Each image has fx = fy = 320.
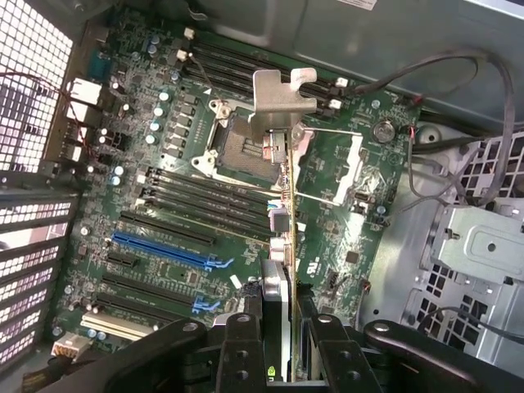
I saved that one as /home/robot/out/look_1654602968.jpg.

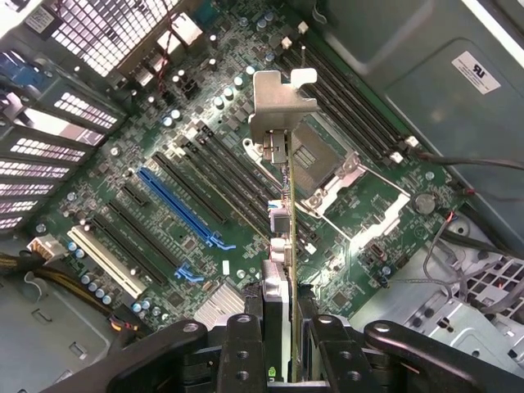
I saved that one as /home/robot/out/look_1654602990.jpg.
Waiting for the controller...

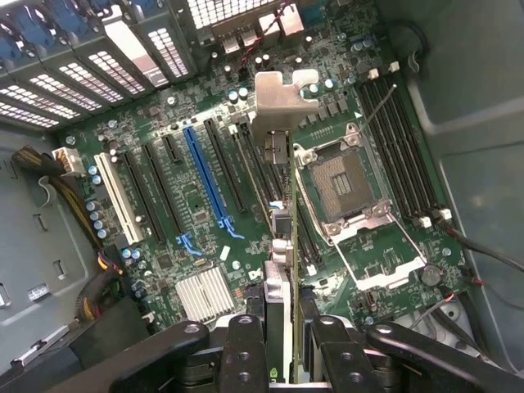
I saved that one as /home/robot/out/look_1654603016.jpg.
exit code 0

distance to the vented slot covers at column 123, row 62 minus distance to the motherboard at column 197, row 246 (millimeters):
-78
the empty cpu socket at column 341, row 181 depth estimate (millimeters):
304
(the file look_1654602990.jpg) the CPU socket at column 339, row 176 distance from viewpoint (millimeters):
301
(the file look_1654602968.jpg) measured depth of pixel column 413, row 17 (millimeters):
196
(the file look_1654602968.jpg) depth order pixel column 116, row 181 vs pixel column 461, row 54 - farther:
pixel column 116, row 181
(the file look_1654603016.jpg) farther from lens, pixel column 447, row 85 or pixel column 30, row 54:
pixel column 447, row 85
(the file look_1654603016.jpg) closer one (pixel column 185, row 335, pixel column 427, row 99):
pixel column 185, row 335
